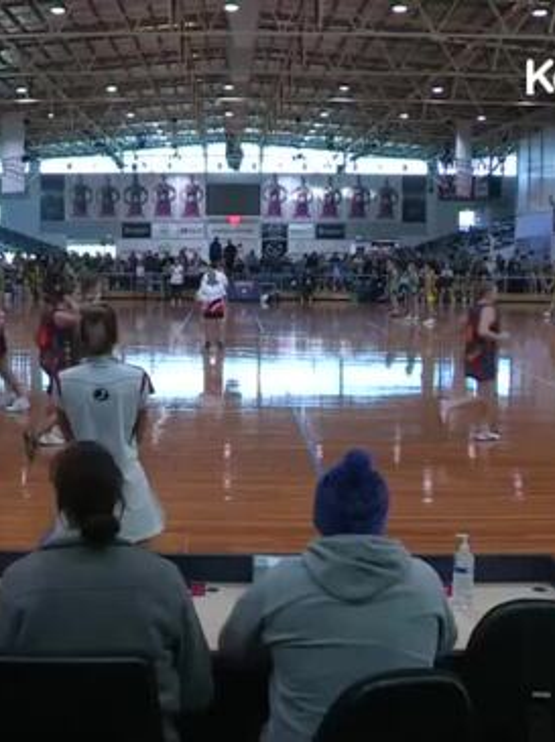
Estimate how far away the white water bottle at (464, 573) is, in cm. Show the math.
Edges: (466, 533), (460, 613)
True span ≈ 24.3 cm
Span in the image = sqrt((466 - 460)^2 + (613 - 533)^2) = 80 px
Focal length ≈ 1120 px
Distance from the camera = focal length * true span / span in the image = 1120 * 24.3 / 80 = 340.2 cm
